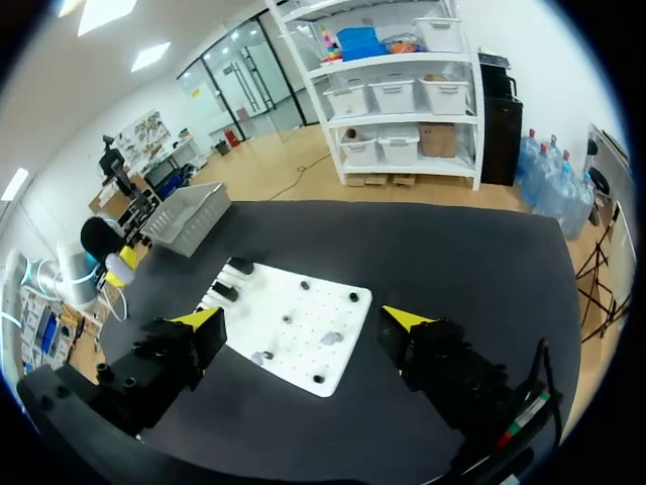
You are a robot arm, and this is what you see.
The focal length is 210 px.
[request] What depth would a depth sensor at the camera report for the surface at <348, 400>? Use centimetres.
[reply] 19.4
[request] how far away is the surface at <209, 152> from the camera in this shot
Use centimetres.
[reply] 441.2
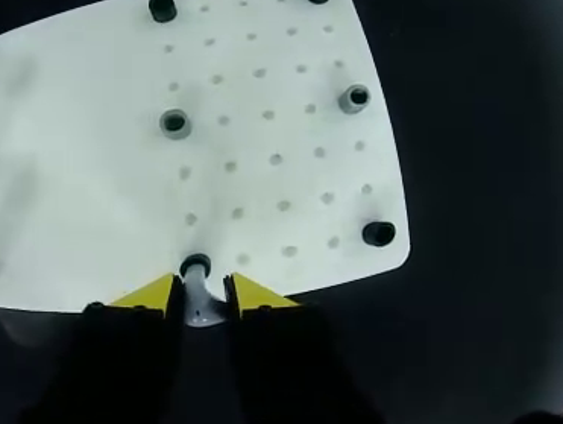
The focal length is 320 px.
[request] What depth would a depth sensor at the camera report for the surface at <260, 161>? Use centimetres.
[reply] 13.6
[request] how far away is the surface at <113, 145> from the camera in this shot
Use centimetres.
[reply] 12.5
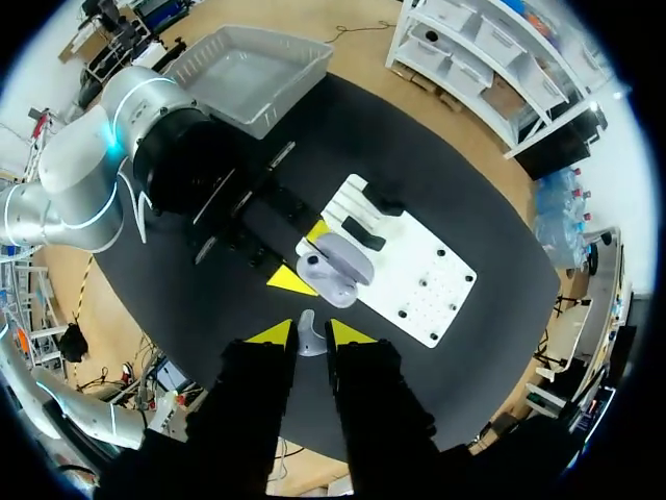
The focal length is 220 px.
[request] What depth would a depth sensor at the camera report for the surface at <474, 114>? Use centimetres.
[reply] 117.9
[request] how far away is the surface at <431, 117> from the camera in this shot
Use centimetres.
[reply] 117.8
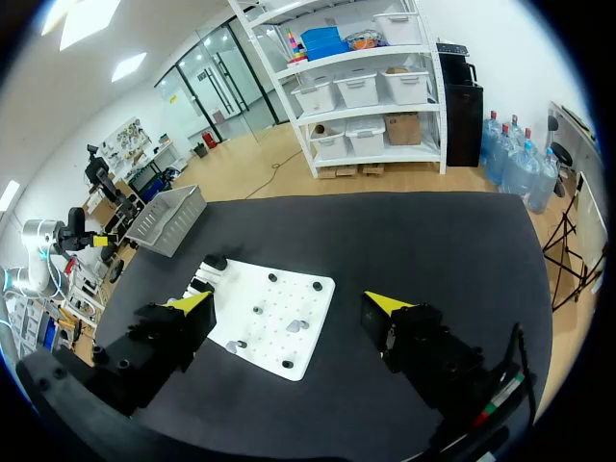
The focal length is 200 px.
[request] What depth would a depth sensor at the camera report for the surface at <218, 112>? Use centimetres.
[reply] 363.0
[request] how far away is the surface at <305, 144> from the camera in this shot
Use centimetres.
[reply] 162.1
